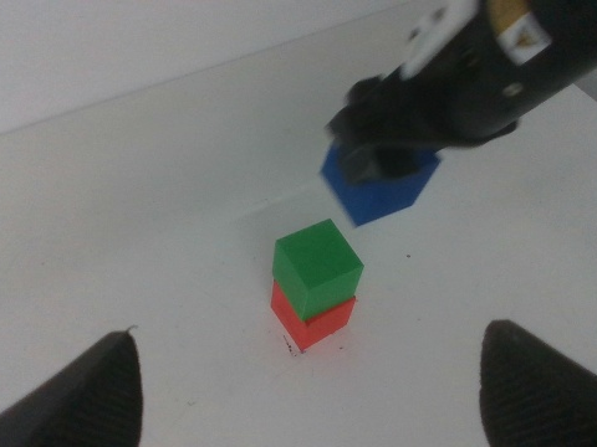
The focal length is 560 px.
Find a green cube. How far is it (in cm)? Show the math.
Pixel: (319, 267)
Endpoints: (298, 231), (335, 305)
Apparent span = √((335 − 298)² + (305 − 231)²) = 83 px
Physical span ≈ 6.7 cm
Distance = focal length × physical span ÷ apparent span = 560 × 6.7 ÷ 83 = 45.2 cm
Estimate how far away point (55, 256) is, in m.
0.526
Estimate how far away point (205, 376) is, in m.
0.462
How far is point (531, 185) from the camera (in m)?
0.611
